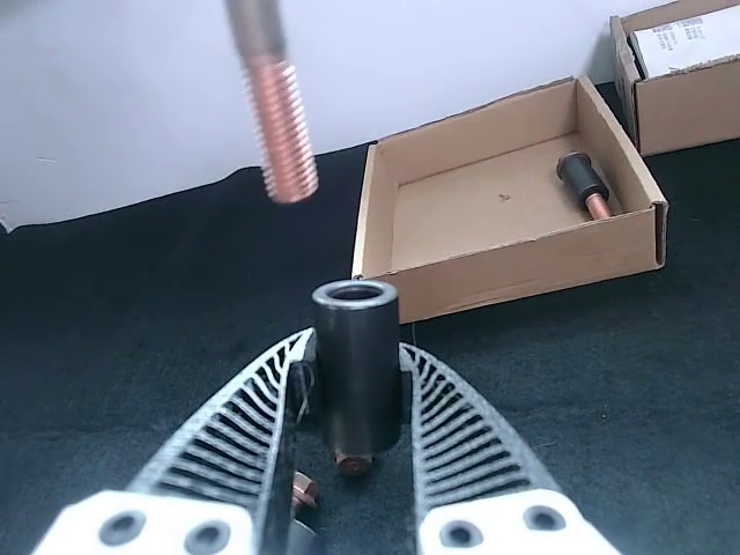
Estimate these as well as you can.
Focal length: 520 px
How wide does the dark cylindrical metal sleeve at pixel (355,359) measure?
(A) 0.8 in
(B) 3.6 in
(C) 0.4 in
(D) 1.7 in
A

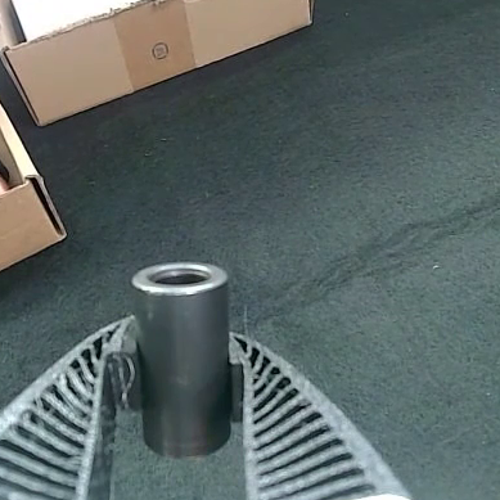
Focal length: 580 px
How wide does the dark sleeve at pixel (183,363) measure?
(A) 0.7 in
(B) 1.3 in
A

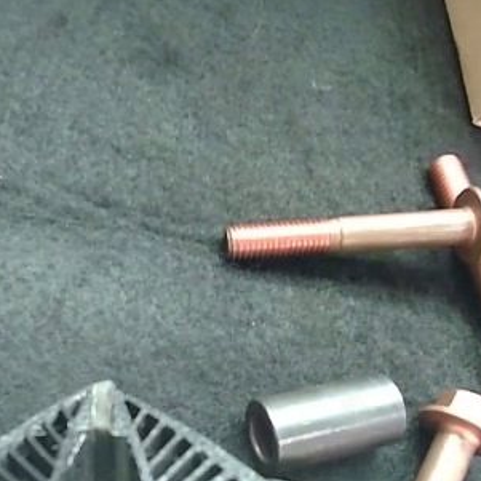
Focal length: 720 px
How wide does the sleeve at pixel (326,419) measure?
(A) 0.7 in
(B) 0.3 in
A

